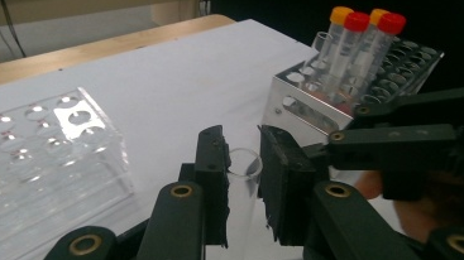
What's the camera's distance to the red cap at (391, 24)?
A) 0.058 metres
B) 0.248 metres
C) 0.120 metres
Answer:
B) 0.248 metres
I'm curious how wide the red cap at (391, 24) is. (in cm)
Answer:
2.1 centimetres
